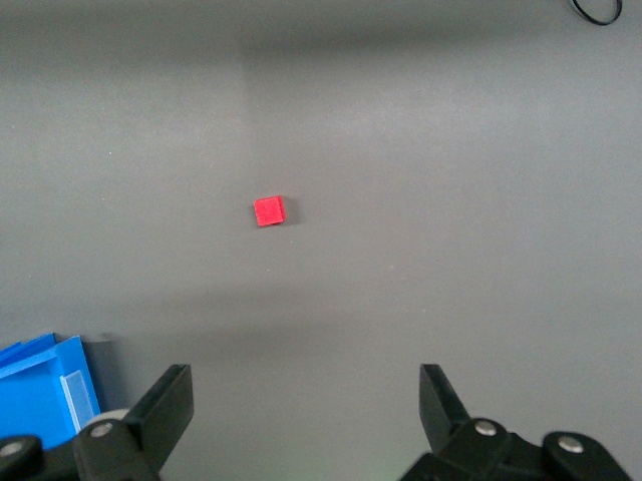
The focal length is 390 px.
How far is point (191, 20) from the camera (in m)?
0.543
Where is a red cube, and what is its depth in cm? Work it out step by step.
Position in the image: (271, 210)
Endpoints: (267, 197), (272, 224)
Apparent size = sqrt((272 - 267)^2 + (224 - 197)^2) = 27 px
Real size: about 4.0 cm
Depth = focal length * real size / apparent size = 390 * 4.0 / 27 = 57.8 cm
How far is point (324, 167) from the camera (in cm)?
57.3
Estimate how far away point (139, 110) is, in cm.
56.6
